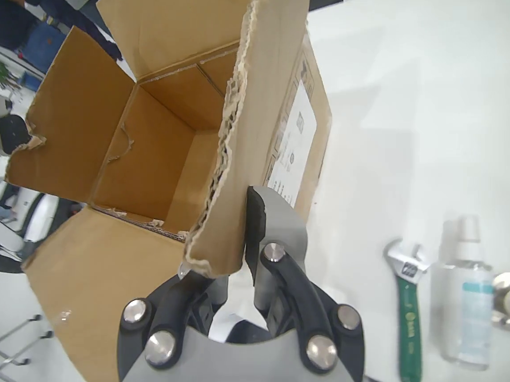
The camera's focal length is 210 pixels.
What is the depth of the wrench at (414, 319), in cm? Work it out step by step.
Physical size ≈ 12.5 cm
Edges: (406, 254), (421, 376)
Apparent size = √((421 - 406)² + (376 - 254)²) = 123 px
Depth = focal length × physical size / apparent size = 210 × 12.5 / 123 = 21.3 cm
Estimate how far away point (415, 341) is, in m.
0.20
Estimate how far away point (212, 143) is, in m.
0.44
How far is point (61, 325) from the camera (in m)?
0.18
